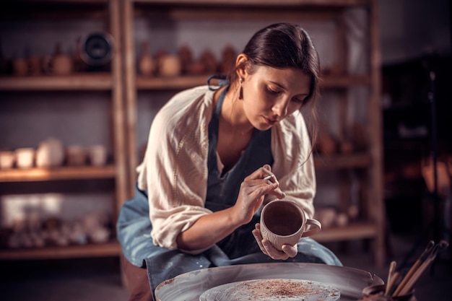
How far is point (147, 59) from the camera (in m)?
3.223
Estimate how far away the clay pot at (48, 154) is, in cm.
312.3
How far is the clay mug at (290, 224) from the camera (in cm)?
118.4
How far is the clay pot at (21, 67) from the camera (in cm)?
310.2
